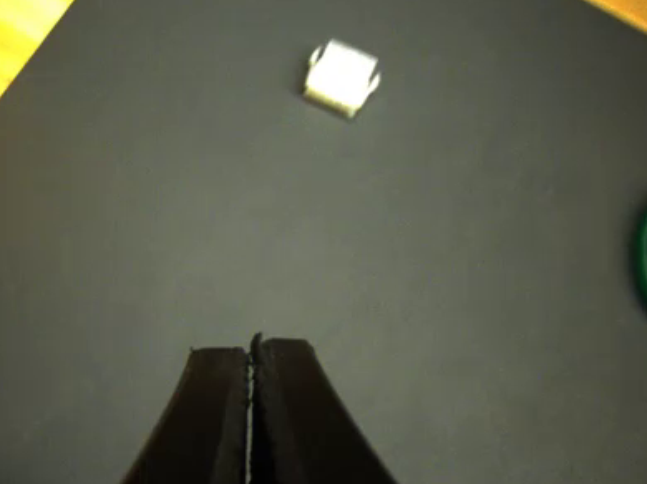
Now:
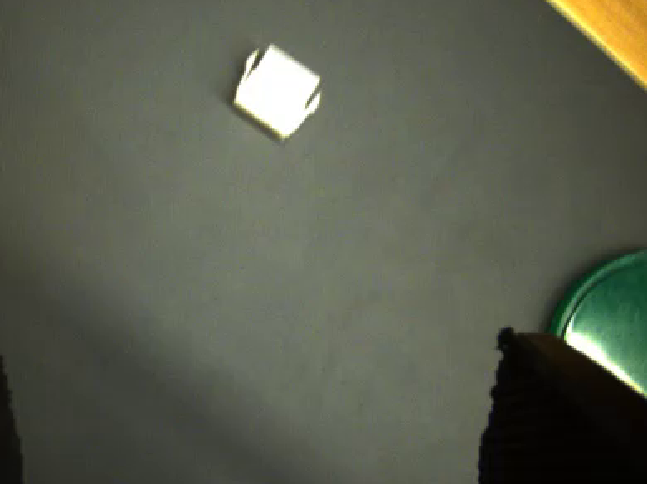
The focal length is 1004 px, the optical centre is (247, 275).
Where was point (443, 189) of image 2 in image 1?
[500, 140]
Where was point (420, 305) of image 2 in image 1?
[500, 237]
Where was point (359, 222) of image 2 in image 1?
[430, 178]
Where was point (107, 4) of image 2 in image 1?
[187, 33]
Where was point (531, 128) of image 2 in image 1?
[566, 82]
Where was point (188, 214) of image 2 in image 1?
[280, 189]
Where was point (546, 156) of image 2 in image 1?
[585, 102]
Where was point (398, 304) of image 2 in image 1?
[480, 238]
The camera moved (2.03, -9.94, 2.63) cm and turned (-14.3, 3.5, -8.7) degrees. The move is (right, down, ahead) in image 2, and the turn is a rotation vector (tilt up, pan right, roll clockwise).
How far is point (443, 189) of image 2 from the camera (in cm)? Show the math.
Match in image 1: (500, 140)
Lens distortion: small
Corrected for the turn = (500, 140) rotated by (14.3, -3.5, 8.7) degrees = (487, -86)
Disparity in y = -86 - 189 = -275 px
Pixels from centre = -86 - 275 = -361 px
Depth = (focal length * move down - pixels from centre * move ahead) / disparity = (1004 * (-9.94) - (-361) * 2.63) / (-275) = (-9979.76 - (-949.43)) / (-275) = -9030.33 / (-275) = 32.8 cm
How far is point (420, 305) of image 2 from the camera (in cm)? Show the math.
Match in image 1: (500, 237)
Lens distortion: small
Corrected for the turn = (500, 237) rotated by (14.3, -3.5, 8.7) degrees = (466, 17)
Disparity in y = 17 - 305 = -288 px
Pixels from centre = 17 - 275 = -258 px
Depth = (focal length * move down - pixels from centre * move ahead) / disparity = (1004 * (-9.94) - (-258) * 2.63) / (-288) = (-9979.76 - (-678.54)) / (-288) = -9301.22 / (-288) = 32.3 cm
